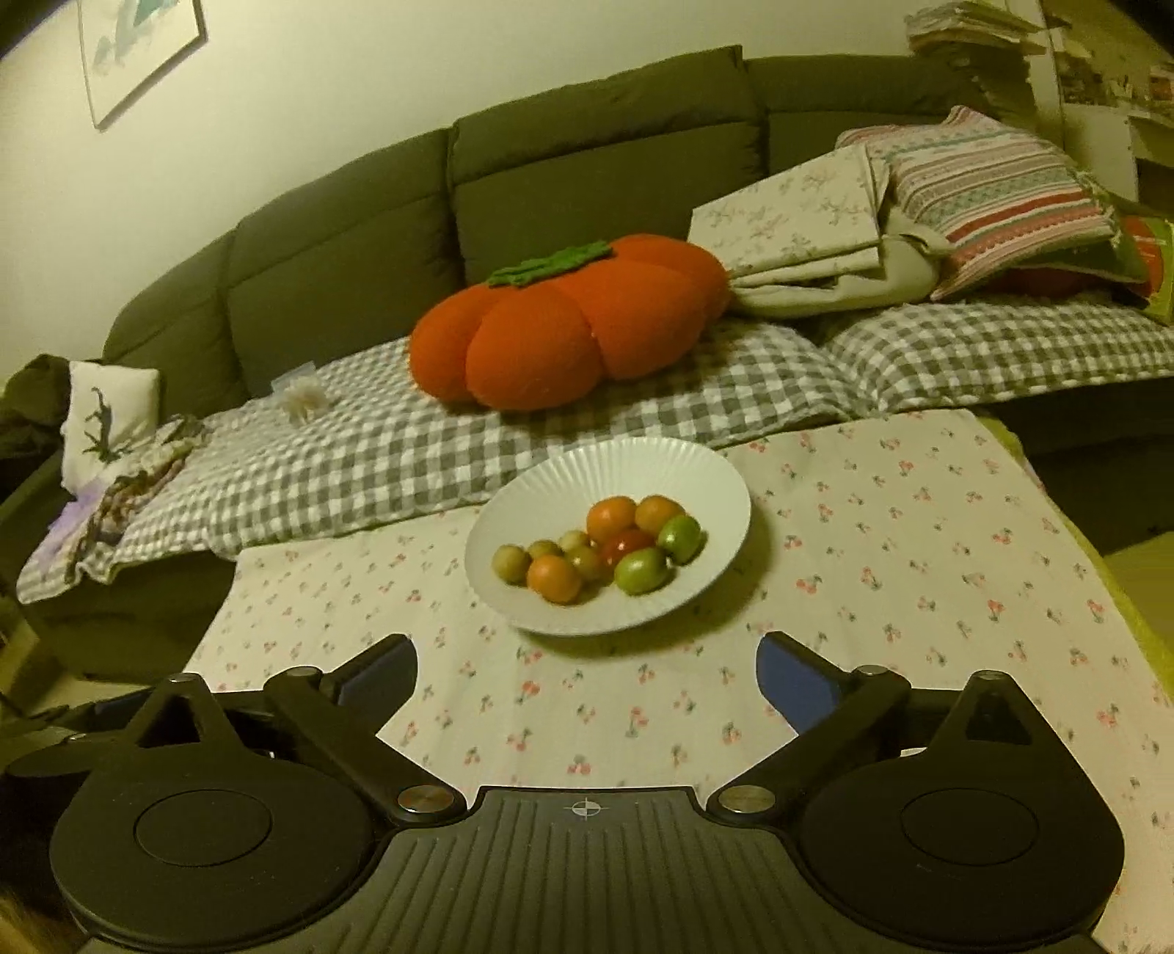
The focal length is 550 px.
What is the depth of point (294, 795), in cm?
5.2
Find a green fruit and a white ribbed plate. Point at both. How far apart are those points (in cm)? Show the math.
Green fruit: pixel (642, 571), depth ≈ 34.2 cm
White ribbed plate: pixel (548, 501), depth ≈ 45.3 cm
Difference in the image plane ≈ 8.1 cm
Depth difference = 45.3 - 34.2 = 11.1 cm
Distance = √(difference in the image plane² + depth difference²) = √(8.1² + 11.1²) = 13.7 cm
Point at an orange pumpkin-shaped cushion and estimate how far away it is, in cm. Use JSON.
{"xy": [527, 339], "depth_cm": 47.1}
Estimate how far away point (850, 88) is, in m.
0.71
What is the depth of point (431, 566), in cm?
46.1
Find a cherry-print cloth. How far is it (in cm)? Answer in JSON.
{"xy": [902, 544], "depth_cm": 33.8}
